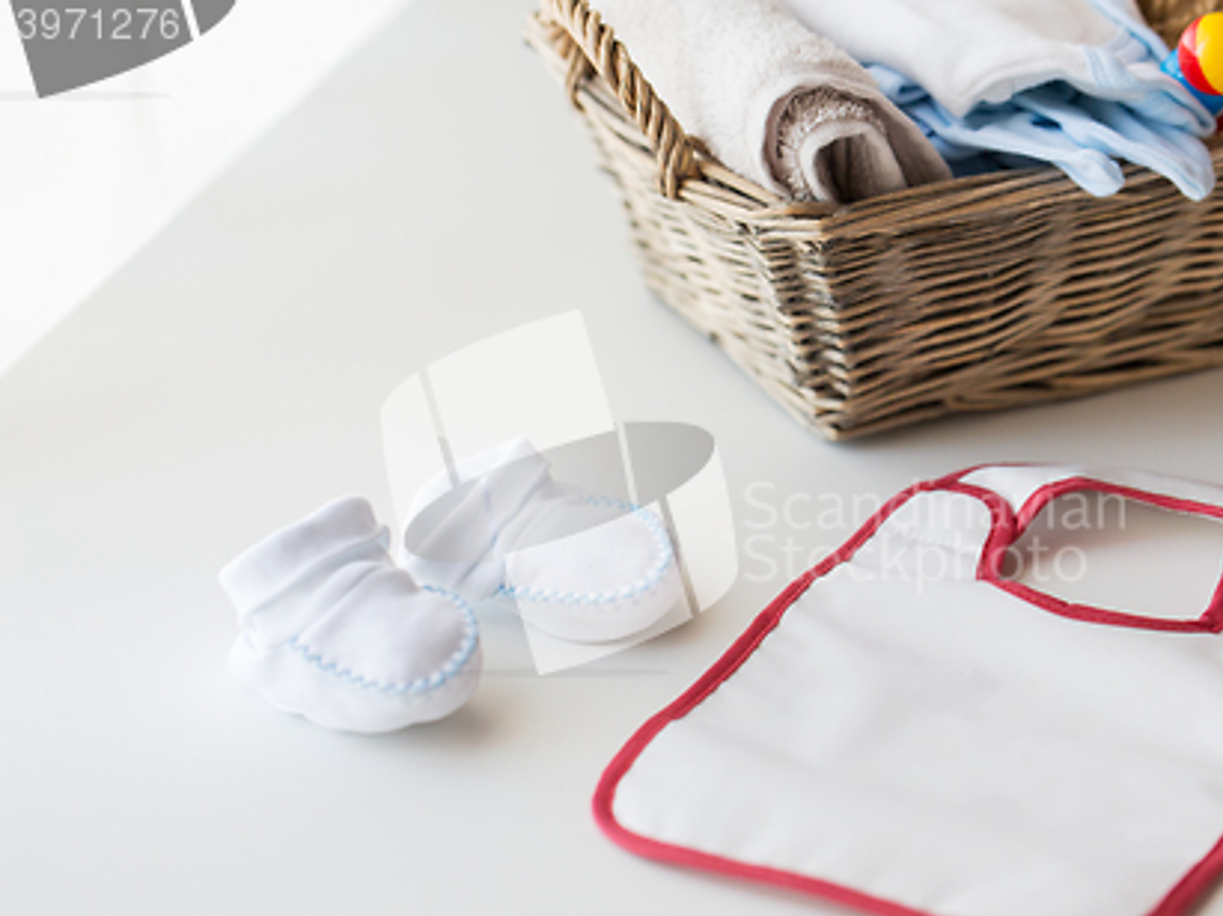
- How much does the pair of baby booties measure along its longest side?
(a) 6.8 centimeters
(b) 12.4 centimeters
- b
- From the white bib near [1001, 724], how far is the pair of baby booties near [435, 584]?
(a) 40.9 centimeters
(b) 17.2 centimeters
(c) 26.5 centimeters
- b
